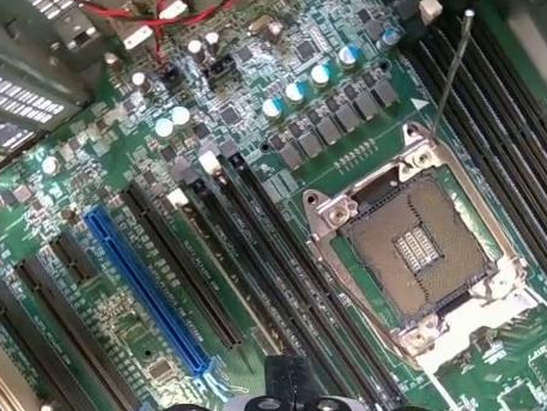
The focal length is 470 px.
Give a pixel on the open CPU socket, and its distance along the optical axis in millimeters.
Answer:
(413, 249), 224 millimeters

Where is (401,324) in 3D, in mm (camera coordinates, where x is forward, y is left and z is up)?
(224, -61, -57)

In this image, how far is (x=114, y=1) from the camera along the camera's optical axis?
195mm

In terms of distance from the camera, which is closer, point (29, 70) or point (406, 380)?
point (29, 70)

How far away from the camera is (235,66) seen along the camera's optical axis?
0.712 feet

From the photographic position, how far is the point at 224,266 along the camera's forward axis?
220 millimetres

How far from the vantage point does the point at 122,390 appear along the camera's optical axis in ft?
0.710

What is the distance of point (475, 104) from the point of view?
222 mm

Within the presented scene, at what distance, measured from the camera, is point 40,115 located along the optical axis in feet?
0.646

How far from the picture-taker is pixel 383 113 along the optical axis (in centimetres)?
22.3

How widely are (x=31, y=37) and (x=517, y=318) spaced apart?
0.245 metres

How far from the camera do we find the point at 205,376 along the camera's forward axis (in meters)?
0.206

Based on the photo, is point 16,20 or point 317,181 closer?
point 16,20

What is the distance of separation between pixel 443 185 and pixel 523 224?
4.1 centimetres

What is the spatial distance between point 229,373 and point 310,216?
8.5 cm

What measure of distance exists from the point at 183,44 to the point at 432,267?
15.5 cm

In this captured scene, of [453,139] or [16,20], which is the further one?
[453,139]

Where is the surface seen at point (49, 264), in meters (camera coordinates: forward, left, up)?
(0.218, 0.107, -0.028)
